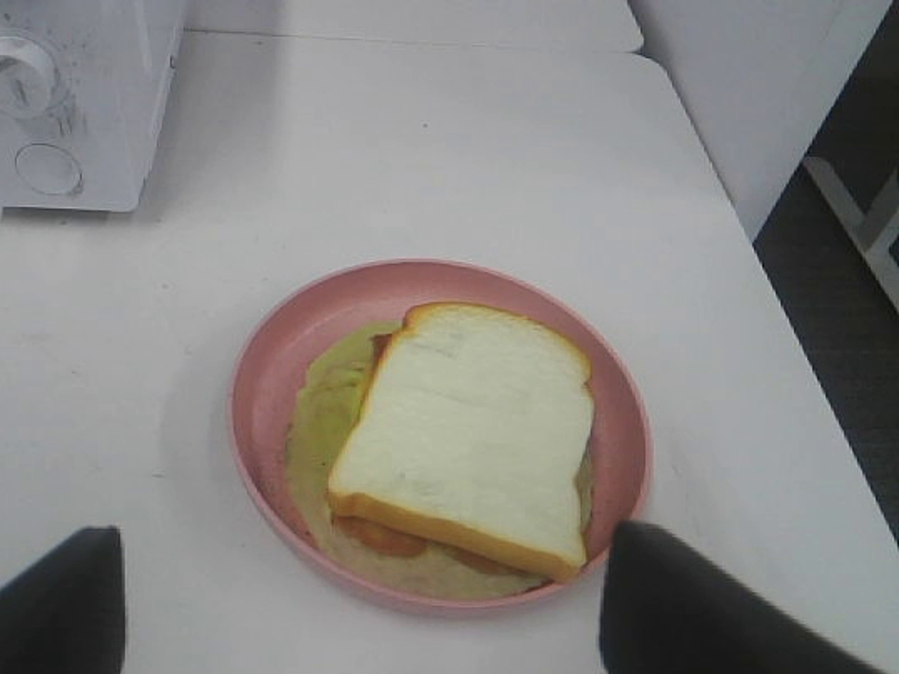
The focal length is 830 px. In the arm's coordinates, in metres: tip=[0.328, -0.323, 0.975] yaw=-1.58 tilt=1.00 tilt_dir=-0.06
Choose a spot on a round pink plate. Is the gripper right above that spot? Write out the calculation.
Round pink plate: at (269, 359)
Going straight down, the gripper lands: below the picture
Gap right in the picture ≈ -0.023 m
Gap up in the picture ≈ 0.219 m
Picture right, in the arm's axes = (cos(yaw), sin(yaw)) = (cos(-1.58), sin(-1.58)) = (-0.009, -1.000)
Picture up, in the arm's axes = (-sin(yaw), cos(yaw)) = (1.000, -0.009)
Move = gap right * picture right + gap up * picture up = -0.023 * (-0.009, -1.000) + 0.219 * (1.000, -0.009) = (0.219, 0.021) m
Goal = tip + move = (0.328, -0.323) + (0.219, 0.021) = (0.547, -0.302) m
Length of the move = sqrt(0.219^2 + 0.021^2) = 0.220 m
Lined up (within 0.02 m)? 0.220 >= 0.02, so no
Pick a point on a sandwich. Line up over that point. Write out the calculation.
Sandwich: at (466, 434)
Going straight down, the gripper lands: below the picture
Gap right in the picture ≈ 0.069 m
Gap up in the picture ≈ 0.151 m
Picture right, in the arm's axes = (cos(yaw), sin(yaw)) = (cos(-1.58), sin(-1.58)) = (-0.009, -1.000)
Picture up, in the arm's axes = (-sin(yaw), cos(yaw)) = (1.000, -0.009)
Move = gap right * picture right + gap up * picture up = 0.069 * (-0.009, -1.000) + 0.151 * (1.000, -0.009) = (0.150, -0.070) m
Goal = tip + move = (0.328, -0.323) + (0.150, -0.070) = (0.478, -0.393) m
Length of the move = sqrt(0.150^2 + (-0.070)^2) = 0.166 m
Lined up already (within 0.02 m)? 0.166 >= 0.02, so no
